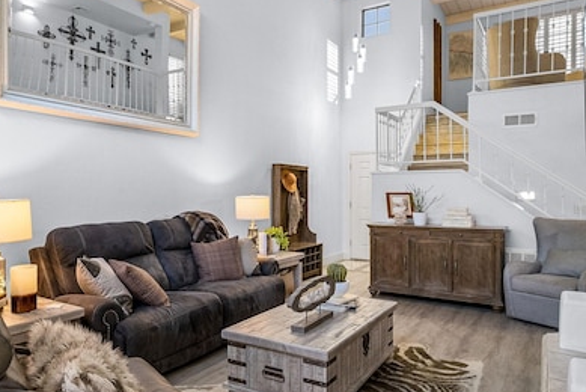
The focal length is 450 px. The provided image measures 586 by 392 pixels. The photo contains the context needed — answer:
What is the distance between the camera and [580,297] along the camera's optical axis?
219 cm

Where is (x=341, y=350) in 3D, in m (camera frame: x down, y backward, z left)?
(0.85, -2.52, -0.26)

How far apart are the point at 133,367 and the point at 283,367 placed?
871mm

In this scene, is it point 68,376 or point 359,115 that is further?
point 359,115

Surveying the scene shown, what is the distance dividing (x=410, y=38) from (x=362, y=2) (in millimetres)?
1153

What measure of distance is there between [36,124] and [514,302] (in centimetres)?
449

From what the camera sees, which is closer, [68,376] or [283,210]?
[68,376]

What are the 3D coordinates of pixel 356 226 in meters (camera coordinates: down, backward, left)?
(0.56, -8.30, -1.11)

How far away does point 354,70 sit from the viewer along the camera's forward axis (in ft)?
26.8

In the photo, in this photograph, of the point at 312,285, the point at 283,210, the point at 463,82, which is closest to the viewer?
the point at 312,285

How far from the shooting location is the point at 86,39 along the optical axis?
3.59 meters

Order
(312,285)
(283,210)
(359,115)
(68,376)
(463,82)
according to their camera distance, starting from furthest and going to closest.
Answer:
(463,82), (359,115), (283,210), (312,285), (68,376)

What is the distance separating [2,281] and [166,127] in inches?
86.9

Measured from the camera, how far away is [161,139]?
4404mm

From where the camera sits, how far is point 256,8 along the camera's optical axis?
595cm

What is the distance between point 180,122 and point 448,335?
3.20 meters

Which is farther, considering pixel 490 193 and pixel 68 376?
pixel 490 193

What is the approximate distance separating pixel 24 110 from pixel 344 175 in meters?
5.93

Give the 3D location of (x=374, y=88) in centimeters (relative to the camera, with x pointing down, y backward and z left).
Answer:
(-191, -831, -141)

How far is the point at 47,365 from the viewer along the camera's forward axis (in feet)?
4.91

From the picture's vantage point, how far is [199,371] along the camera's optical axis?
10.3 ft

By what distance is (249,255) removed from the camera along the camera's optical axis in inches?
172

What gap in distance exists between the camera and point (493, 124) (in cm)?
710
